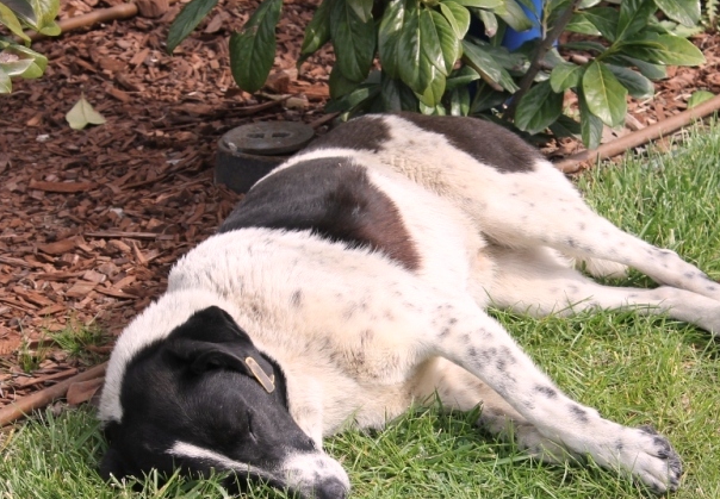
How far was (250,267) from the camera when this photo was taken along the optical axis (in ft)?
12.2

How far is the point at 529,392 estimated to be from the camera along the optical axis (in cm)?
342

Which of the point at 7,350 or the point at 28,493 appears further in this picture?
the point at 7,350

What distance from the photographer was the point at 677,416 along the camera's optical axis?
11.6 feet

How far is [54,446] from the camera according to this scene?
11.8 ft

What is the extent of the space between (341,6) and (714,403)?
2.22 meters

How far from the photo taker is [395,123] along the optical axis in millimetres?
4431

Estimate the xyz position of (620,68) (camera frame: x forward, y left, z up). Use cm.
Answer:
(473, -112, 78)

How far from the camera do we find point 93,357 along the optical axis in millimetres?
4159

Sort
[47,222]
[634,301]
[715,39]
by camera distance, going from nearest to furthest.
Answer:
1. [634,301]
2. [47,222]
3. [715,39]

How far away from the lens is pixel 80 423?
3.71 meters

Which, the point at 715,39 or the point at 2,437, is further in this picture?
the point at 715,39

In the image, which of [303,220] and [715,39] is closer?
[303,220]

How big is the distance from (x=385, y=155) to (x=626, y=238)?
99 cm

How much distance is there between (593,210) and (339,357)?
152 centimetres

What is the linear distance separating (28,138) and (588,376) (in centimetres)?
322

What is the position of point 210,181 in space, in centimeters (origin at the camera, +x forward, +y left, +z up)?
(516, 71, 32)

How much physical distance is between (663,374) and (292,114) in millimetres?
2604

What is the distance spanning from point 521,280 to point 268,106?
200 centimetres

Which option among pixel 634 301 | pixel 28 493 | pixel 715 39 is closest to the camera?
pixel 28 493

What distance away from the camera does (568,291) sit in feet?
13.8

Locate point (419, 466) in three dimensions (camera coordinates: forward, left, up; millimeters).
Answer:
(3433, -185, -682)

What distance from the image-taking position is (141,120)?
565cm
